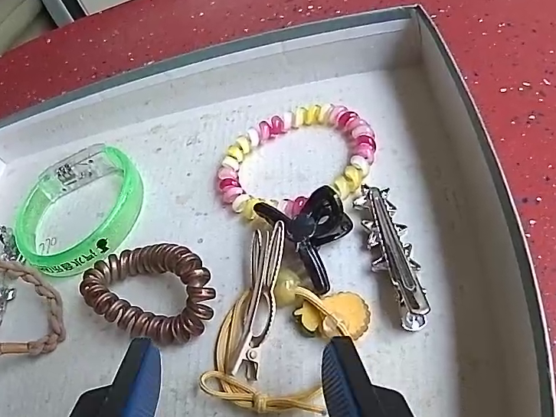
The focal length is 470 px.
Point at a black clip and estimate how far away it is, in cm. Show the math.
Location: (321, 223)
Opposite edges: (294, 246), (343, 209)
Apparent size = √((343 − 294)² + (246 − 209)²) = 61 px
Real size ≈ 2.2 cm
Depth = focal length × real size / apparent size = 470 × 2.2 / 61 = 17.0 cm
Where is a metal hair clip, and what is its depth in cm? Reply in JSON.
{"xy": [394, 253], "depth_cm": 16.1}
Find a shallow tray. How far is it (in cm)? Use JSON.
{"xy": [474, 374], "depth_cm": 13.6}
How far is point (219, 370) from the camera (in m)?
0.164
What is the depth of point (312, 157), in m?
0.210
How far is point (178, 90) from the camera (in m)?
0.254
